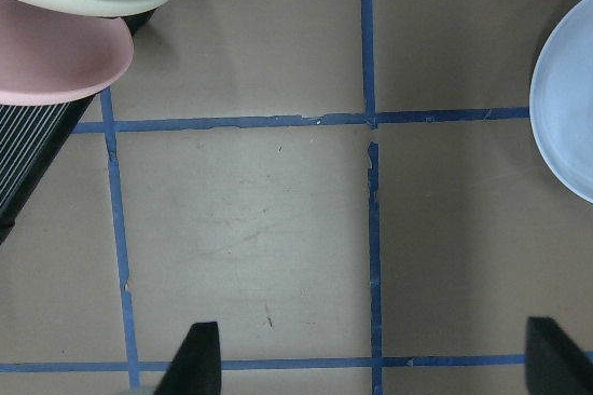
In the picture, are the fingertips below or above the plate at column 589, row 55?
below
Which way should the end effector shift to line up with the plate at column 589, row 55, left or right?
right
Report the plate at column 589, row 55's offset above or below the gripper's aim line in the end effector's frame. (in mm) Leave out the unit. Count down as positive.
-110
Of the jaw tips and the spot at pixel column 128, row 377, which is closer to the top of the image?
the jaw tips
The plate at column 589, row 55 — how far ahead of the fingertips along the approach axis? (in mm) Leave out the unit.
295
